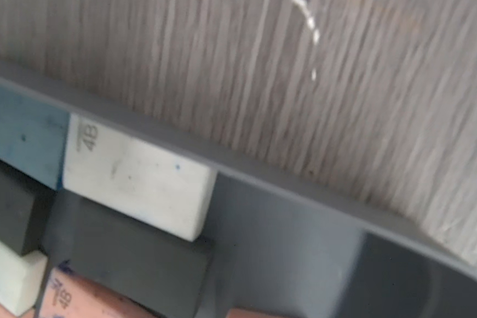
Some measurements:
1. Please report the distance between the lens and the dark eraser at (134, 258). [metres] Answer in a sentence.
The range from the camera to the dark eraser at (134, 258) is 0.11 metres.
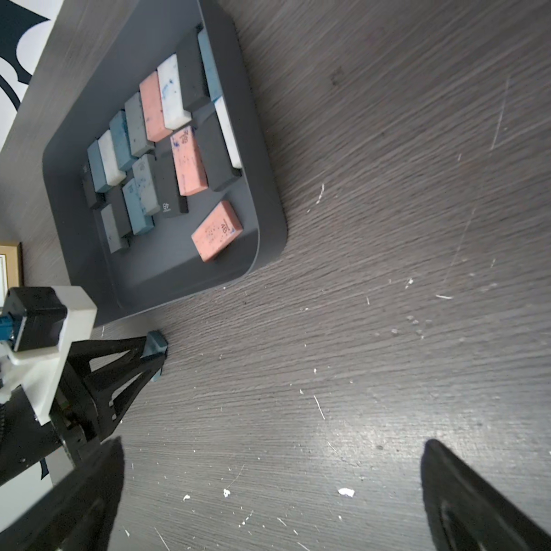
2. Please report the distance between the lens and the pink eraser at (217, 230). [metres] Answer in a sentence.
The range from the camera to the pink eraser at (217, 230) is 0.24 metres.
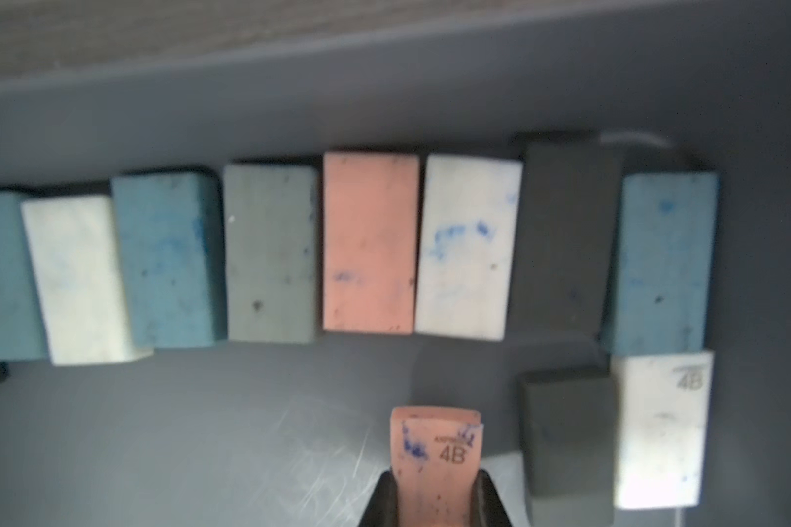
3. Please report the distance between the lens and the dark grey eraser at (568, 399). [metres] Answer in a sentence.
The range from the camera to the dark grey eraser at (568, 399) is 0.09 metres.
